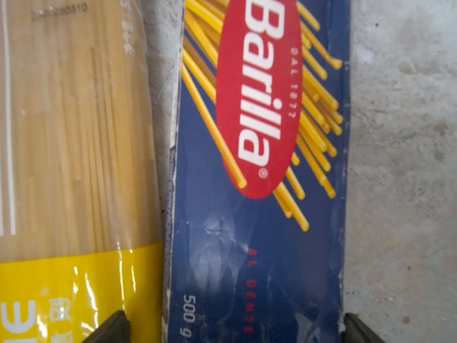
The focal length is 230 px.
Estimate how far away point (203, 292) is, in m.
0.09
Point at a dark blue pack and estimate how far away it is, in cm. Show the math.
Location: (257, 211)
Edges: (171, 177), (346, 185)
Size in the image = sqrt((346 - 171)^2 + (185 - 177)^2) = 175 px
Physical size ≈ 7.2 cm
Depth = focal length * physical size / size in the image = 230 * 7.2 / 175 = 9.5 cm
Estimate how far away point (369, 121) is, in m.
0.12
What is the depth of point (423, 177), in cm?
12.2
